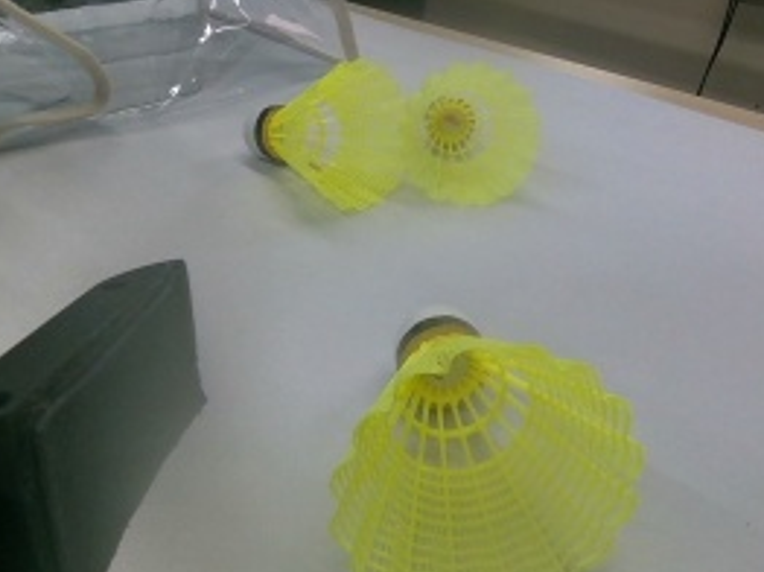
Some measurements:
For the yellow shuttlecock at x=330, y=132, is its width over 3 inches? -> No.
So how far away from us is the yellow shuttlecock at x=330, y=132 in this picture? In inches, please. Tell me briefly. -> The yellow shuttlecock at x=330, y=132 lies at roughly 12 inches from the camera.
